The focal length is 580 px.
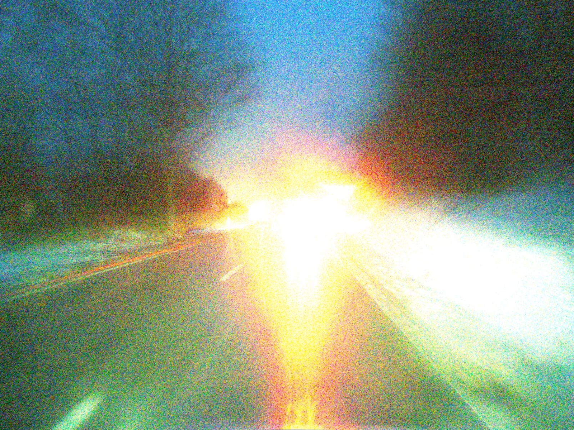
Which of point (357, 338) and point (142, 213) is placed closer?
point (357, 338)

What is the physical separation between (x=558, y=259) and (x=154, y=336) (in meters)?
7.11

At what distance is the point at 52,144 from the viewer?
20.7 meters

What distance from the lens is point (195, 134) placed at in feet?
117

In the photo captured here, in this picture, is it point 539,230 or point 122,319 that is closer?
point 122,319

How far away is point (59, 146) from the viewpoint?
21588 millimetres

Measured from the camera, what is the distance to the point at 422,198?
29.3 metres

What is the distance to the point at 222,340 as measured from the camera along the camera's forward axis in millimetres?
6931

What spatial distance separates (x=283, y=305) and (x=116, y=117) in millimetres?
19449

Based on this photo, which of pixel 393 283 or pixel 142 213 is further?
pixel 142 213

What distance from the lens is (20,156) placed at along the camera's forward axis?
1726 centimetres

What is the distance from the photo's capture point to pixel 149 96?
26518mm

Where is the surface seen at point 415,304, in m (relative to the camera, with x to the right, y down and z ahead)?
(2.04, 1.35, 9.16)

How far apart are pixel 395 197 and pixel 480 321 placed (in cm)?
3421

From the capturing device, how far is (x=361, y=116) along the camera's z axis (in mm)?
43465

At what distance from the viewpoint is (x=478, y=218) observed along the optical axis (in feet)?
55.3

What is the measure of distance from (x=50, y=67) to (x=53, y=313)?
37.4 feet

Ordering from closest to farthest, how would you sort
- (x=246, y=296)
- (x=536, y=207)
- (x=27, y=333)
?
(x=27, y=333), (x=246, y=296), (x=536, y=207)

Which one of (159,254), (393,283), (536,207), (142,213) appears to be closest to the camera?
(393,283)

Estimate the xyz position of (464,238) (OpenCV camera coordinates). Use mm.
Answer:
(4865, 616, 15848)

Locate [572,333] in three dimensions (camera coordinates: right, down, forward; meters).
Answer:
(3.58, 1.41, 7.26)

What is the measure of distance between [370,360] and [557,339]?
276cm

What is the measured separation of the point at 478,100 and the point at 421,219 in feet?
19.6
